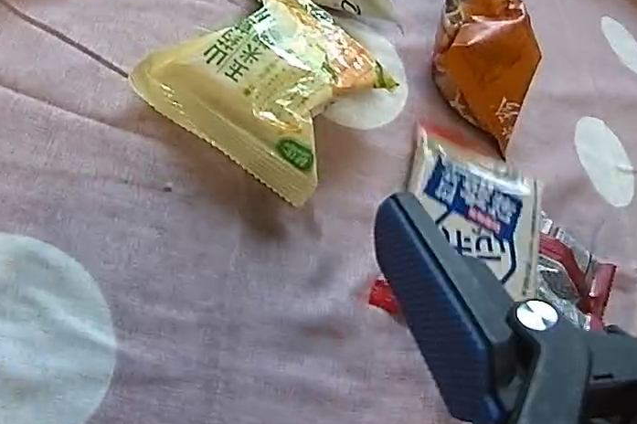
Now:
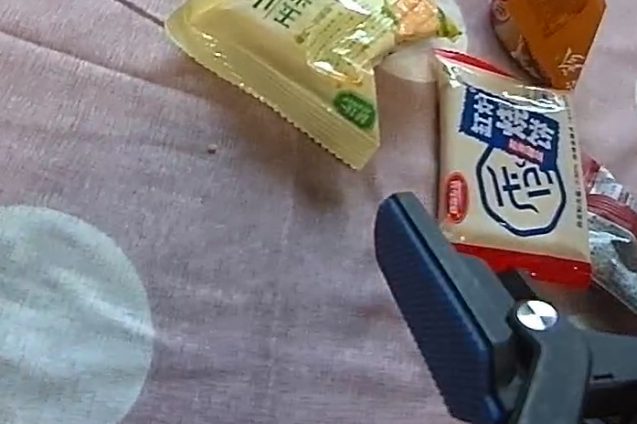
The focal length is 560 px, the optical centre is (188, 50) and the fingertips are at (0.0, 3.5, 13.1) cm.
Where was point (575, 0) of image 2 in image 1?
[509, 53]
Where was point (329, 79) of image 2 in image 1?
[272, 128]
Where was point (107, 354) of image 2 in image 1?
[76, 361]
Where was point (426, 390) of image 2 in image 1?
[366, 401]
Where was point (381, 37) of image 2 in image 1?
[320, 90]
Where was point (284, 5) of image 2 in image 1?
[234, 62]
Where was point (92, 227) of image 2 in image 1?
[63, 253]
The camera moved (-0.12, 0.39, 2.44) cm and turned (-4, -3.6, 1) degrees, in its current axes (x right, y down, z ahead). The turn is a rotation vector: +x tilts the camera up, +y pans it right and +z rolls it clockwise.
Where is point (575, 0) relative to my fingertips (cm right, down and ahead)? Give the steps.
In image 1: (509, 53)
Lens distortion: too large to triangulate
Estimated depth ≈ 20.2 cm
Right of the camera ≈ 16.9 cm
Down from the camera ≈ -2.2 cm
From the fingertips = (right, down, depth) − fingertips = (16.9, -2.2, 20.2) − (0.0, 3.5, 13.1) = (16.9, -5.7, 7.1) cm
If I closed now, would that point be between the fingertips? no
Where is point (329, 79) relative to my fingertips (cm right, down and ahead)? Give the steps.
In image 1: (272, 128)
Lens distortion: too large to triangulate
Estimated depth ≈ 17.0 cm
Right of the camera = (x − centre x) × depth ÷ focal length = (329 − 188) × 17.0 ÷ 560 = 4.3 cm
Down from the camera = (y − centre y) × depth ÷ focal length = (79 − 50) × 17.0 ÷ 560 = 0.9 cm
From the fingertips = (right, down, depth) − fingertips = (4.3, 0.9, 17.0) − (0.0, 3.5, 13.1) = (4.3, -2.6, 3.9) cm
If I closed now, would that point be between the fingertips? no
